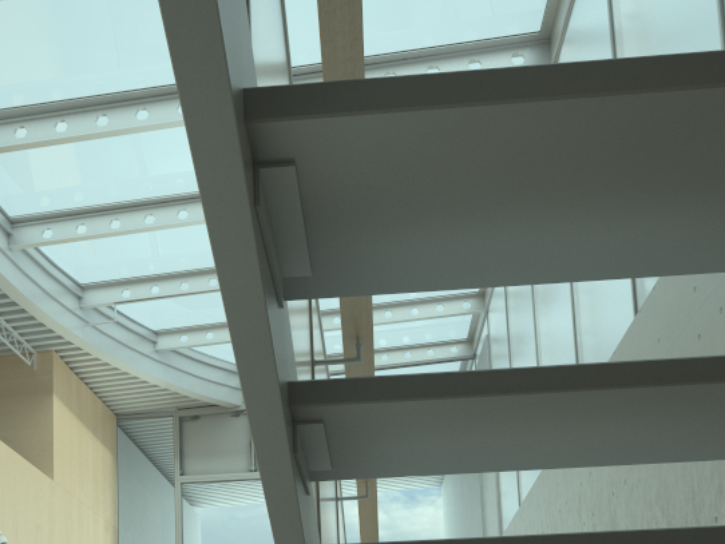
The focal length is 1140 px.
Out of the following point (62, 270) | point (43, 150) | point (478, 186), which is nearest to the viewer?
point (478, 186)

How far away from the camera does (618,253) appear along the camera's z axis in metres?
1.59

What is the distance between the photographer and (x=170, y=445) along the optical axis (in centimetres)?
1473

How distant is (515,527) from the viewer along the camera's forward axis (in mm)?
11003

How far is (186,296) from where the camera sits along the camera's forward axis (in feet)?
38.9

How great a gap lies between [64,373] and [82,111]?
454cm

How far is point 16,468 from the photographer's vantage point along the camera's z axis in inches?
408

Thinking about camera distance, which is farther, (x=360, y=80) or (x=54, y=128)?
(x=54, y=128)

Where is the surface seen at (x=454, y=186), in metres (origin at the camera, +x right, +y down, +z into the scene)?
(0.10, -0.09, 1.38)

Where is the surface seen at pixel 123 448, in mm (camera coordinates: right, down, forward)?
(-3128, 2253, 14723)

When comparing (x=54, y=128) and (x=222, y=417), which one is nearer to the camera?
(x=54, y=128)

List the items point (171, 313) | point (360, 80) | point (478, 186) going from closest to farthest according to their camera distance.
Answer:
1. point (360, 80)
2. point (478, 186)
3. point (171, 313)

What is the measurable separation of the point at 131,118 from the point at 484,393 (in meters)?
7.42

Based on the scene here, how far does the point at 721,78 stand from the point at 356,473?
3.32ft

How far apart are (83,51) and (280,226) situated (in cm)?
704

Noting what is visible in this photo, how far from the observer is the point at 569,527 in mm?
8045

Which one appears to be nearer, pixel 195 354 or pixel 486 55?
pixel 486 55

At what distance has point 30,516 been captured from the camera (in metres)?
10.6

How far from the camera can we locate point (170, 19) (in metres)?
1.06

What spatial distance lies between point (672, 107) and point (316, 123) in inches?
14.2

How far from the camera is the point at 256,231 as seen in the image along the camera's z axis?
128cm

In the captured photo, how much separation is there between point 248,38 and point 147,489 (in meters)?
13.8

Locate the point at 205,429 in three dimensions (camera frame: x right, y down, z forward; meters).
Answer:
(-2.06, 2.02, 14.85)
